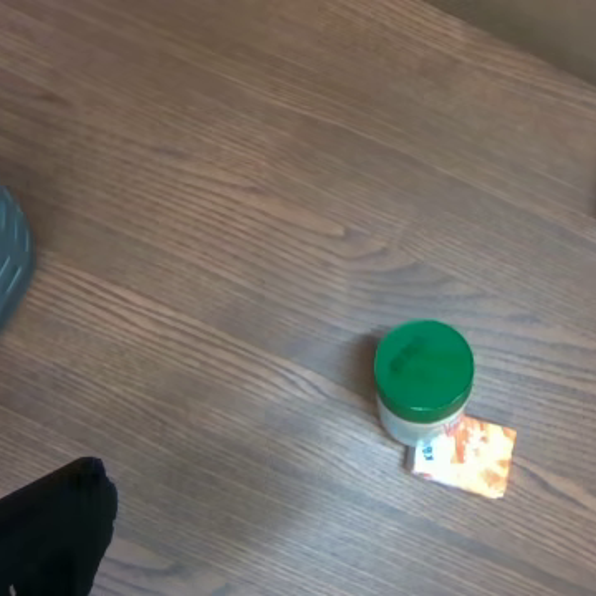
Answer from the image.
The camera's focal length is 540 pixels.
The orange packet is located 32.7 cm from the end effector's fingertips.
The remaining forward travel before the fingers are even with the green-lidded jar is 23.1 cm.
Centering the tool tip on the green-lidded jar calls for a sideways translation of 3.4 cm to the right.
